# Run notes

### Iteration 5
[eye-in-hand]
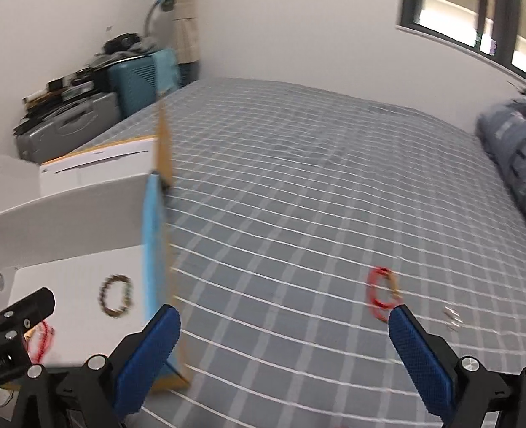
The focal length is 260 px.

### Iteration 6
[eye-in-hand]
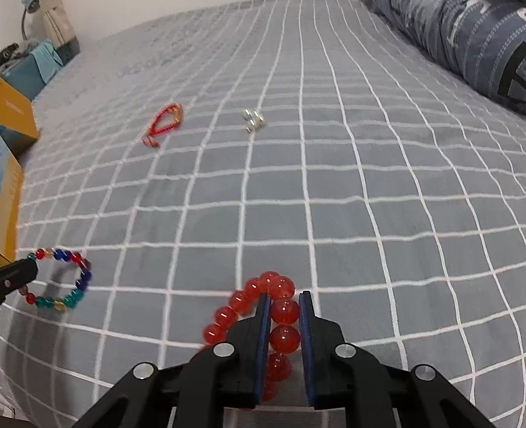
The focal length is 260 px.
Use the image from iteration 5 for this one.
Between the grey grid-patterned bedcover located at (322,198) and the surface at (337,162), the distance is 18.8cm.
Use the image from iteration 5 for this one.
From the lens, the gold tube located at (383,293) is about 31.6cm away.
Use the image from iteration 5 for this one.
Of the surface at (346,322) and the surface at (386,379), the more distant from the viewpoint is the surface at (346,322).
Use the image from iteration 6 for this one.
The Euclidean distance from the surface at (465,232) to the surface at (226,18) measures 99.6cm.
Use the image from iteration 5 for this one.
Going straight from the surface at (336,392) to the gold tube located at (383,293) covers 15.5cm.
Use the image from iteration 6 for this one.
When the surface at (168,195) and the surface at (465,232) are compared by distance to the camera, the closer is the surface at (465,232).
